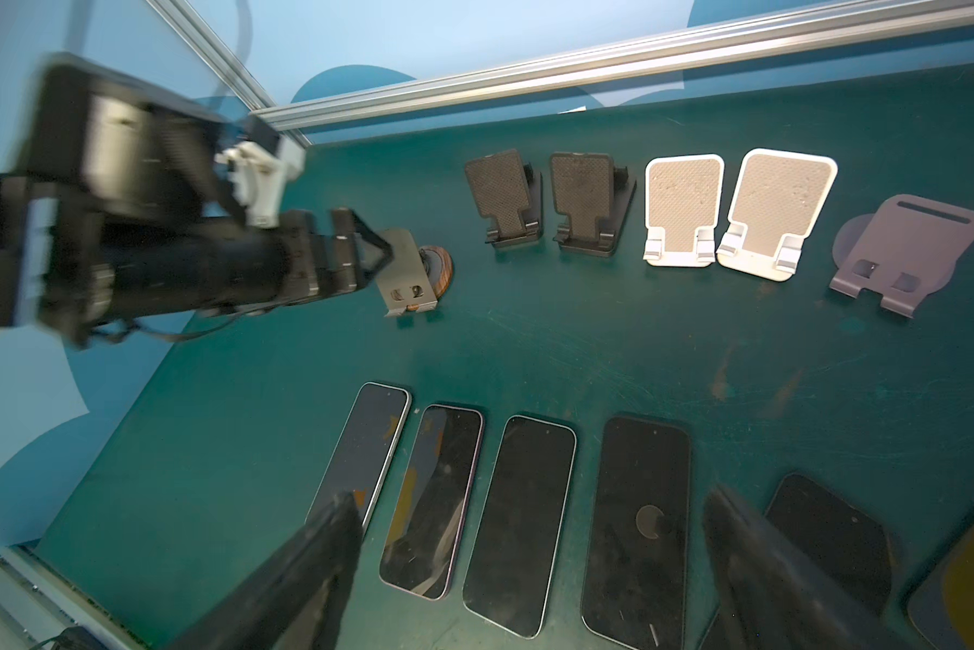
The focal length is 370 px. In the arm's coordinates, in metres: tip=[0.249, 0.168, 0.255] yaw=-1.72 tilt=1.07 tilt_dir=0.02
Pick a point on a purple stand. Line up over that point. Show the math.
Purple stand: pixel (910, 254)
Going straight down, the gripper lands at: (613, 556)
Offset right in the picture ≈ 0.262 m
Offset up in the picture ≈ 0.189 m
Picture right, in the arm's axes = (cos(yaw), sin(yaw)) = (cos(-1.72), sin(-1.72)) = (-0.149, -0.989)
Picture up, in the arm's axes = (-sin(yaw), cos(yaw)) = (0.989, -0.149)
Move = offset right × picture right + offset up × picture up = 0.262 × (-0.149, -0.989) + 0.189 × (0.989, -0.149) = (0.148, -0.287) m
Goal = tip + move = (0.249, 0.168) + (0.148, -0.287) = (0.397, -0.119) m
Length of the move = √(0.148² + (-0.287)²) = 0.323 m
Lined up to begin with (within 0.02 m)? 0.323 ≥ 0.02, so no
